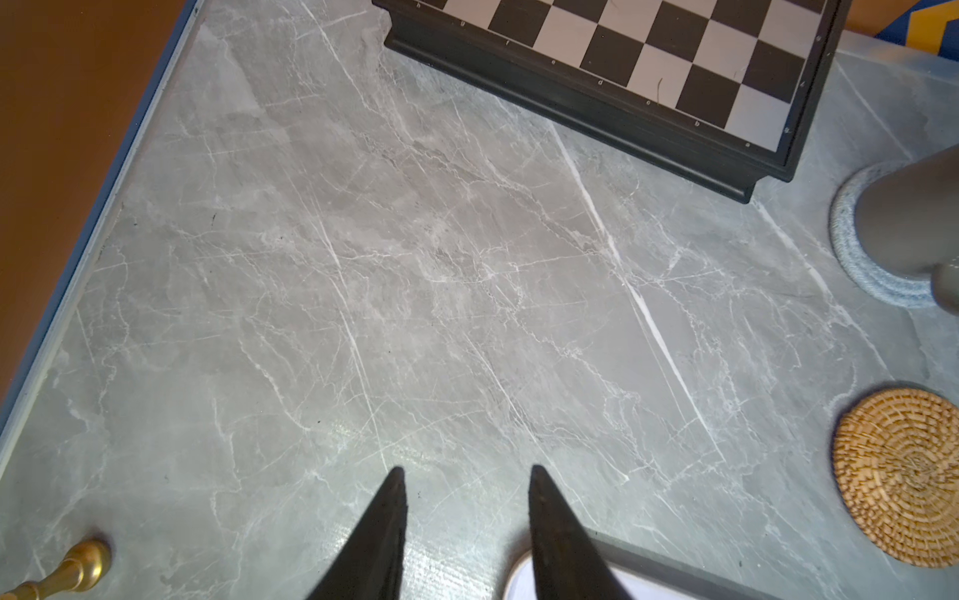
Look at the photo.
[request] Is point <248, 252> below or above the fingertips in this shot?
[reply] In the shot, point <248, 252> is above the fingertips.
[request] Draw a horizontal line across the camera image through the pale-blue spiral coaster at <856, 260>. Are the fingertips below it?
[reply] Yes.
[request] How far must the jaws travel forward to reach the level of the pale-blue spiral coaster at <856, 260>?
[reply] Approx. 0.167 meters.
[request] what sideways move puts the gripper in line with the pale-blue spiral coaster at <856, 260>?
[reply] 0.284 meters to the right, approximately.
